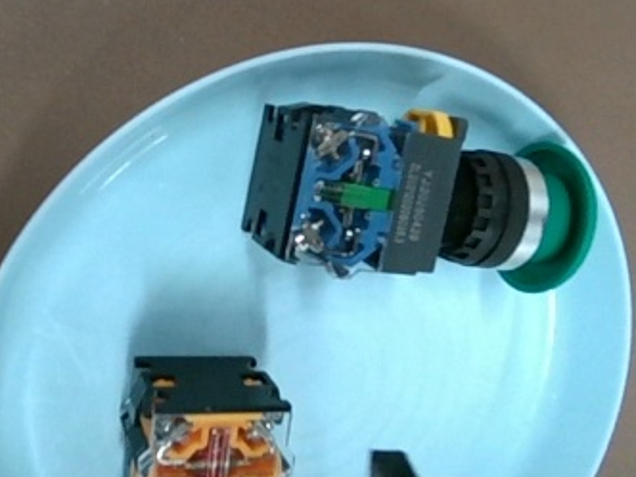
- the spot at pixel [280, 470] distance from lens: 17.7 centimetres
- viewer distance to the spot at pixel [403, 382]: 22.2 centimetres
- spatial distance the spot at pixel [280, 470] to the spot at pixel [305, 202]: 6.4 centimetres
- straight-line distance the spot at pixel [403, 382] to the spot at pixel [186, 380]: 7.1 centimetres
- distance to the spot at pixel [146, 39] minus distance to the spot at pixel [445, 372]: -6.1 centimetres
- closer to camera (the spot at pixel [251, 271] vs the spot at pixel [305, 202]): the spot at pixel [305, 202]
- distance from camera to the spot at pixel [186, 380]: 17.9 centimetres
